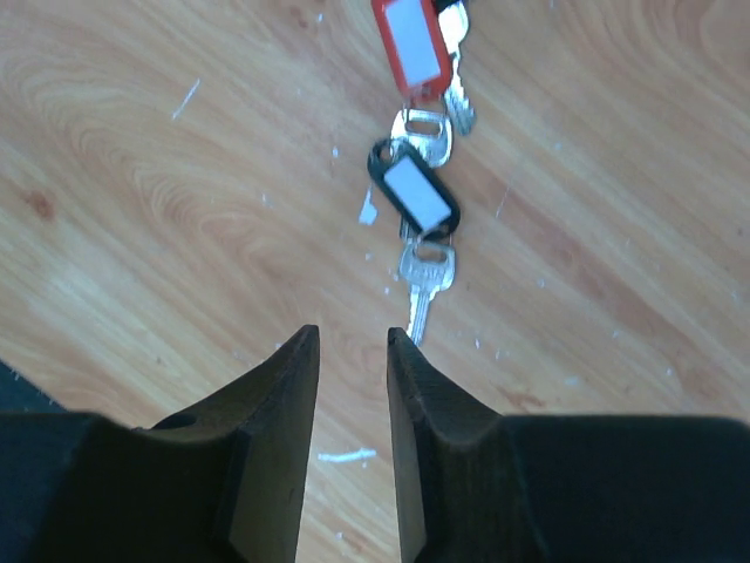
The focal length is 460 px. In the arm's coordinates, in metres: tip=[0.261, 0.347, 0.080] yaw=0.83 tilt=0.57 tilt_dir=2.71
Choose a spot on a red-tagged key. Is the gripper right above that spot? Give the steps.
Red-tagged key: pixel (407, 22)
Going straight down, the gripper lands at: (384, 276)
Error right in the picture ≈ 0.009 m
Error up in the picture ≈ 0.102 m
Picture right, in the arm's axes = (cos(yaw), sin(yaw)) = (cos(0.83), sin(0.83)) = (0.675, 0.738)
Picture up, in the arm's axes = (-sin(yaw), cos(yaw)) = (-0.738, 0.675)
Move = error right × picture right + error up × picture up = 0.009 × (0.675, 0.738) + 0.102 × (-0.738, 0.675) = (-0.069, 0.075) m
Target = tip + move = (0.261, 0.347) + (-0.069, 0.075) = (0.192, 0.422) m
Length of the move = √((-0.069)² + 0.075²) = 0.102 m
Lined up (within 0.02 m)? 0.102 ≥ 0.02, so no
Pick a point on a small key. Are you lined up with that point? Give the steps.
Small key: pixel (428, 278)
Going straight down, the gripper lands at: (384, 276)
Error right in the picture ≈ 0.020 m
Error up in the picture ≈ 0.001 m
Picture right, in the arm's axes = (cos(yaw), sin(yaw)) = (cos(0.83), sin(0.83)) = (0.675, 0.738)
Picture up, in the arm's axes = (-sin(yaw), cos(yaw)) = (-0.738, 0.675)
Move = error right × picture right + error up × picture up = 0.020 × (0.675, 0.738) + 0.001 × (-0.738, 0.675) = (0.013, 0.015) m
Target = tip + move = (0.261, 0.347) + (0.013, 0.015) = (0.274, 0.362) m
Length of the move = √(0.013² + 0.015²) = 0.01985 m
Lined up (within 0.02 m)? 0.01985 < 0.02, so yes
